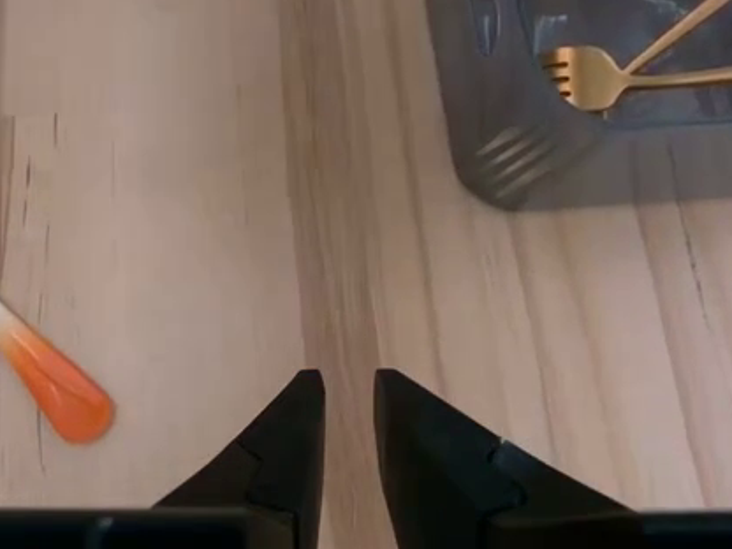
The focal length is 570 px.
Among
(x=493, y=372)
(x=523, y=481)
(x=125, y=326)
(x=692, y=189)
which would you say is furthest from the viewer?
(x=692, y=189)

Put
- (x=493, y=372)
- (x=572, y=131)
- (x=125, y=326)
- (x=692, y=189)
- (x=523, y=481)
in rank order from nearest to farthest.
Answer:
1. (x=523, y=481)
2. (x=572, y=131)
3. (x=125, y=326)
4. (x=493, y=372)
5. (x=692, y=189)

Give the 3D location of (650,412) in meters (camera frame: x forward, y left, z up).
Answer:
(0.230, -0.108, -0.053)

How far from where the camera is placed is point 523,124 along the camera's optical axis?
0.176m

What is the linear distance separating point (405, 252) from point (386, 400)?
0.137m

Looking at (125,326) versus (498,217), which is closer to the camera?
(125,326)

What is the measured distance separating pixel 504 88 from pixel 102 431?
172 millimetres

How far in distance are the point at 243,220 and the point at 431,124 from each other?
0.090m

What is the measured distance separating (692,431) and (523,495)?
7.97 inches

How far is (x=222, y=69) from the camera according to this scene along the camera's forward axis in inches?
9.27

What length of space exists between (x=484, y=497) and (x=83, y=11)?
0.253m

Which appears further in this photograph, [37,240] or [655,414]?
[655,414]

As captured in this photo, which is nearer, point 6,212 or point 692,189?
point 6,212

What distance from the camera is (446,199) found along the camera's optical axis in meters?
0.238

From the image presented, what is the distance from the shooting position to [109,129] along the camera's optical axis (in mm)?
219

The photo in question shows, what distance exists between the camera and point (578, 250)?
0.243 m

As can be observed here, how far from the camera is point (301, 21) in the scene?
0.248m

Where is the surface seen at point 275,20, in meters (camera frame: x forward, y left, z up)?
(0.246, 0.040, 0.109)

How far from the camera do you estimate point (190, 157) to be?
222 millimetres

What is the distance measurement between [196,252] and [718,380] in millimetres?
210

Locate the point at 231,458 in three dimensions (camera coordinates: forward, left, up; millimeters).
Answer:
(67, 16, -22)

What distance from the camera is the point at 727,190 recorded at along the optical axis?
24.9cm

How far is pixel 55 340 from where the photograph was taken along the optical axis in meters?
0.194
